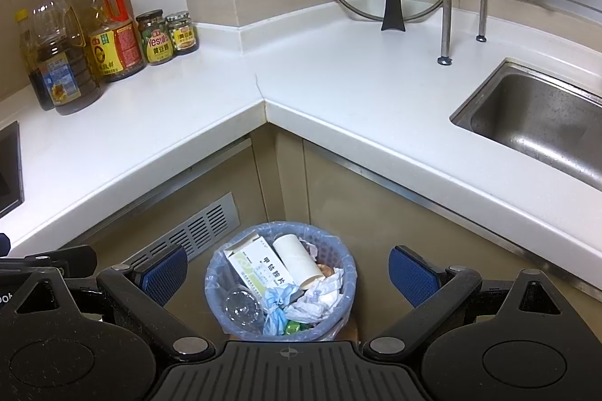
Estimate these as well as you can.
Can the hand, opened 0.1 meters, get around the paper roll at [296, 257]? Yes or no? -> yes
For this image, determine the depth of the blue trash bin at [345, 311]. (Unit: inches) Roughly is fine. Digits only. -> 18
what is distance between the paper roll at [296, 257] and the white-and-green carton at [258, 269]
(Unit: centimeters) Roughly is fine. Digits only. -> 7
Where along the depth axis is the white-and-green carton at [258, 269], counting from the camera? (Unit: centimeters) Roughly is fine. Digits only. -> 53
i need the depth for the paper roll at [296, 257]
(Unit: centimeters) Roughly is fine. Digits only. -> 55
